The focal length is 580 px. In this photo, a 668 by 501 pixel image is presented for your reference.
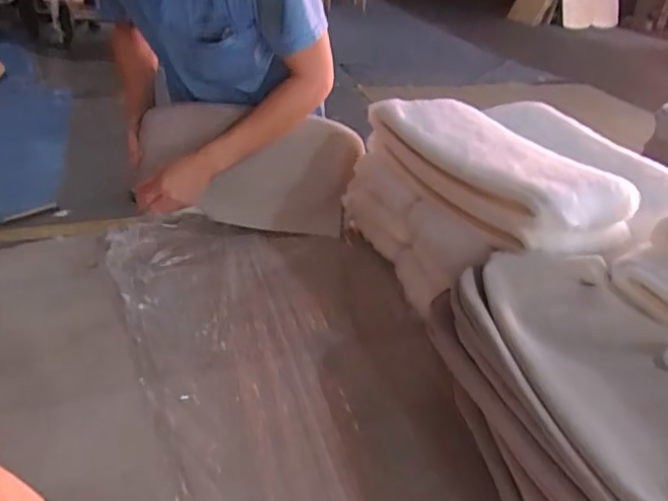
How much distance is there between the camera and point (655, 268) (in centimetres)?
75.3

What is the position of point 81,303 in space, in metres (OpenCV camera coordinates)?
(-0.402, 0.085, 0.931)

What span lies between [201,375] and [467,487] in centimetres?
38.3

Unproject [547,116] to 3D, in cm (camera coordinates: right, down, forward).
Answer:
(42.5, -26.7, 116.2)

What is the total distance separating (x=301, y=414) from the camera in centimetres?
78.7

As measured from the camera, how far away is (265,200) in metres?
1.151

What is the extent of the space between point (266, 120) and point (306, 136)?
0.268 feet

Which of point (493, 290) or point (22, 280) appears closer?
point (493, 290)

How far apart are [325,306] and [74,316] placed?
0.399m

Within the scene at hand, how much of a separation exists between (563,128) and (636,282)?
1.557ft

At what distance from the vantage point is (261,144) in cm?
114.2

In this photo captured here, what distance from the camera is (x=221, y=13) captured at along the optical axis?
1025 millimetres

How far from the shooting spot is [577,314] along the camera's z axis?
0.730 metres

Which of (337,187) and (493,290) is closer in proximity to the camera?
(493,290)

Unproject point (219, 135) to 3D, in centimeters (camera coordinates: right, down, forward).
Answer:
(-22.2, -22.4, 113.5)

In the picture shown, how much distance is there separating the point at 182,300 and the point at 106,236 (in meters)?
0.219

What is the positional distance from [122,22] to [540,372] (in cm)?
107.1

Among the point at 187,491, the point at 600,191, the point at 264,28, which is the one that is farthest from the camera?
the point at 264,28

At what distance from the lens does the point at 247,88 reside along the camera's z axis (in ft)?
3.713

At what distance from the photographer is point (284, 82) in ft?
3.516

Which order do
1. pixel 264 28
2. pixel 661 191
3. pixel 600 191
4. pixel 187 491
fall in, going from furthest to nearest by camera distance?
pixel 264 28
pixel 661 191
pixel 600 191
pixel 187 491

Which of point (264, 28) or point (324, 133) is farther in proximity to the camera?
point (324, 133)

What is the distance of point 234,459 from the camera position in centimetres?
72.1
